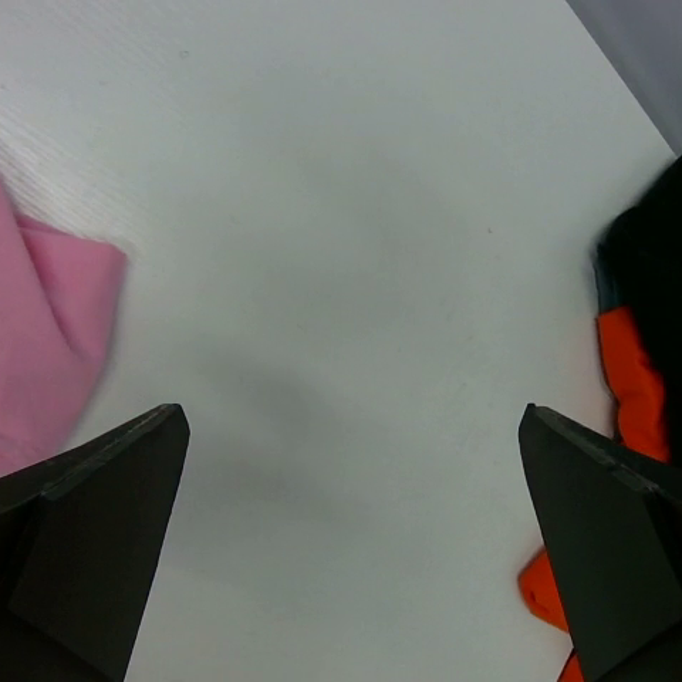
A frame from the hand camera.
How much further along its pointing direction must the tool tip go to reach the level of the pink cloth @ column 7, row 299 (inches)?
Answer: 3 in
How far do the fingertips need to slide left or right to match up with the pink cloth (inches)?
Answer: left 6 in
